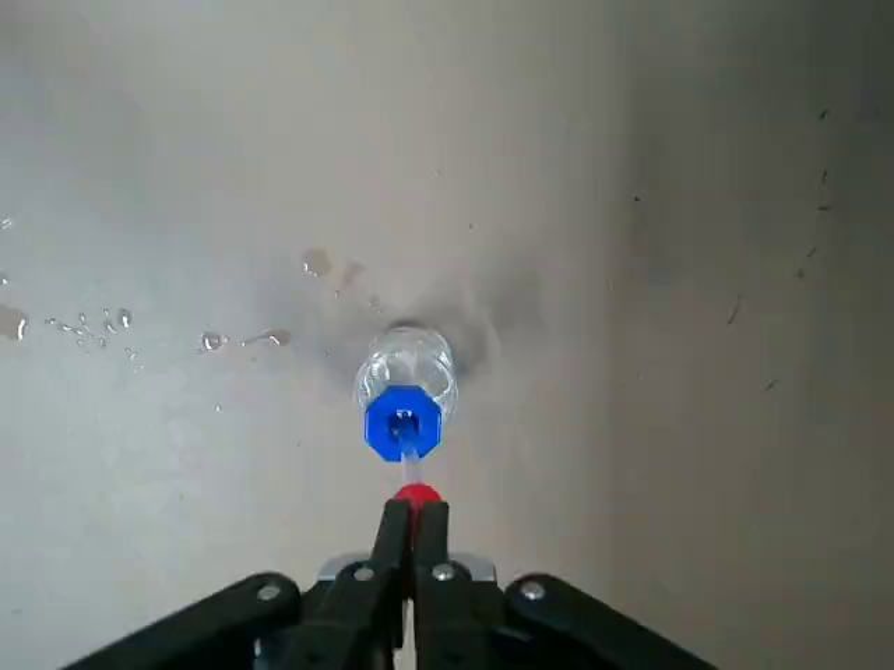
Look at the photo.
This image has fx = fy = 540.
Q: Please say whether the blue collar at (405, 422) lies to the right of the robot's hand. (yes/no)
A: no
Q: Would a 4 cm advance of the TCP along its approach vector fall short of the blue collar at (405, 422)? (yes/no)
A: yes
